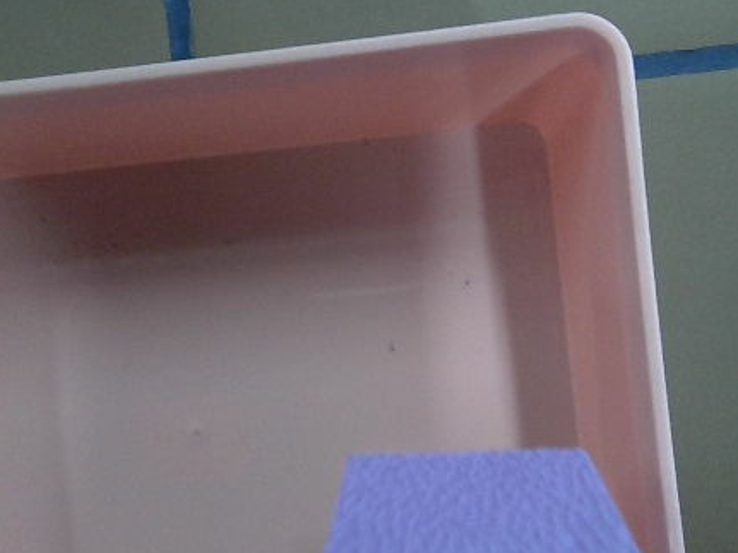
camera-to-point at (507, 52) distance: 22.8 centimeters
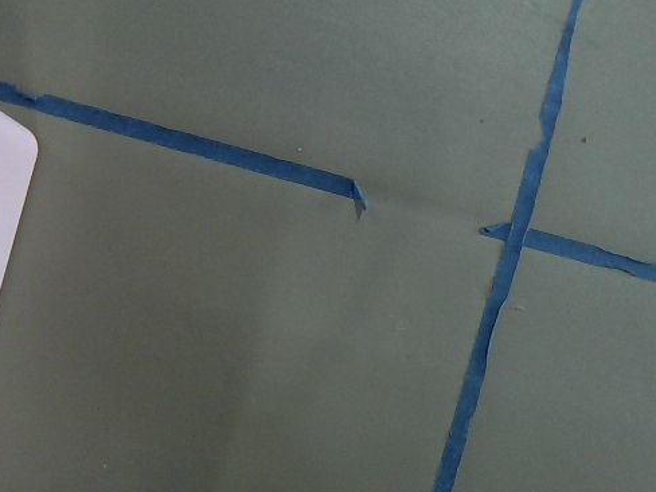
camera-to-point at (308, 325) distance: 32.8 centimeters
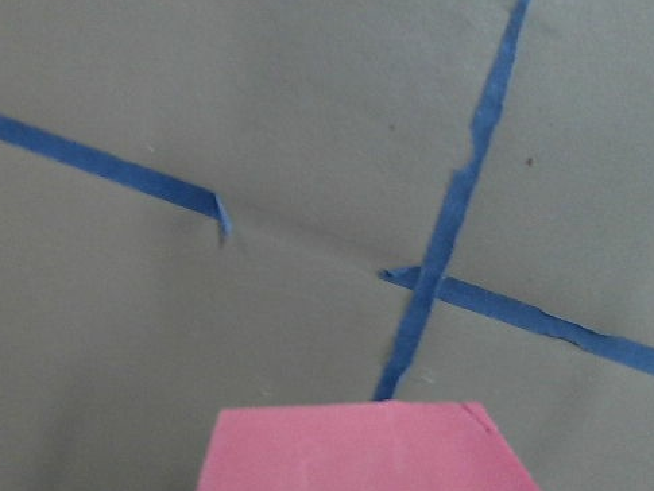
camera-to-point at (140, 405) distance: 25.0 centimeters
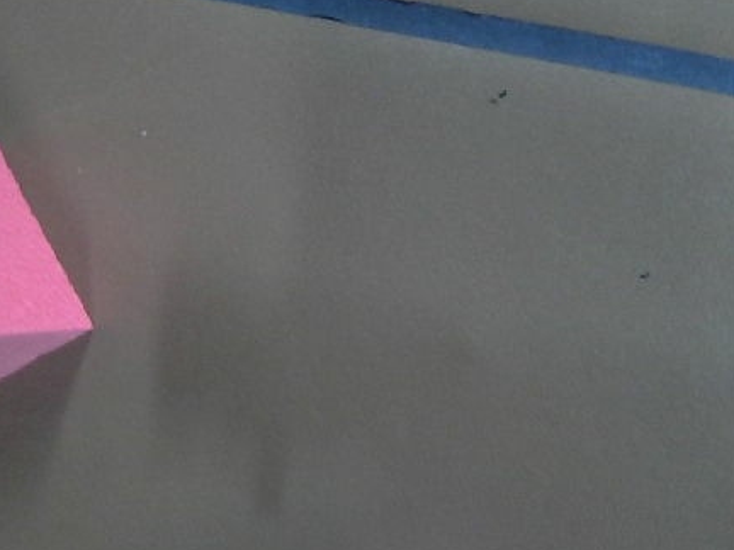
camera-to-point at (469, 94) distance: 20.3 centimeters
